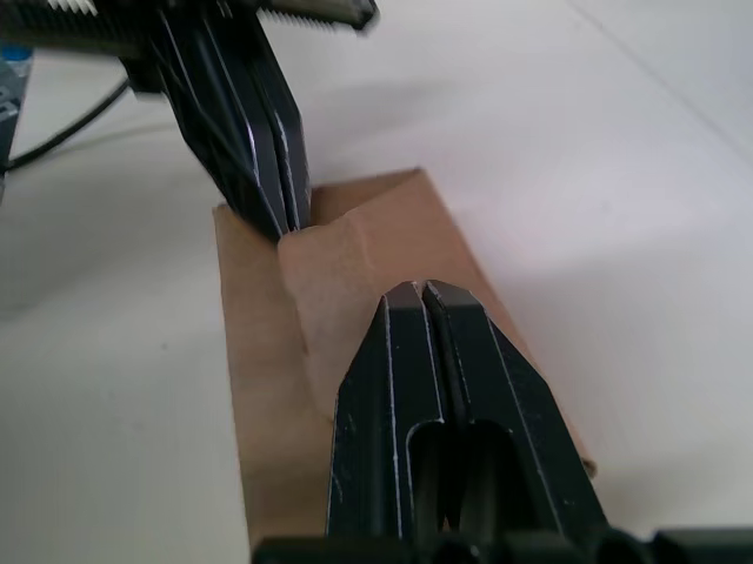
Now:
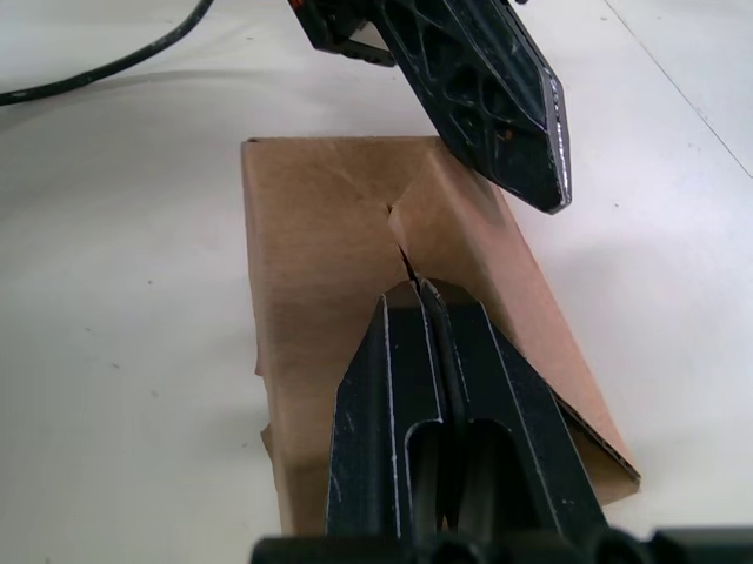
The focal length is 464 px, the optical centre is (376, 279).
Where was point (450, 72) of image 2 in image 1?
moved
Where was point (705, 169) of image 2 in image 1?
[698, 161]
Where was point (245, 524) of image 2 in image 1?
out of view
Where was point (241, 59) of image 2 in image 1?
hidden
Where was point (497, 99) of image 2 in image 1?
moved
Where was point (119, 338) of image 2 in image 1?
[142, 410]
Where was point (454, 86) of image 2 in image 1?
moved
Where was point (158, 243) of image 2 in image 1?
[170, 317]
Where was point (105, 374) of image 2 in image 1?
[132, 444]
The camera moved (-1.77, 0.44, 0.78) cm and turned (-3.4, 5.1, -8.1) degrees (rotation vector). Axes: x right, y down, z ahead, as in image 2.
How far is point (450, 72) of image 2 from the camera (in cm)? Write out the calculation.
In image 1: it moved, so can't triangulate
Depth by eye ≈ 10.7 cm
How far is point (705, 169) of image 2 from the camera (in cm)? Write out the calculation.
In image 1: (698, 161)
Lens distortion: small
With the camera's turn undone = (698, 161) rotated by (3.4, -5.1, 8.1) degrees = (659, 181)
Parallax in x = 659 - 705 = -46 px
Pixels from centre = 659 - 376 = 283 px
Depth = (focal length · move right - pixels from centre · move ahead) / parallax = (464 · (-1.77) - 283 · 0.78) / (-46) = (-821.28 - 220.74) / (-46) = -1042.02 / (-46) = 22.7 cm
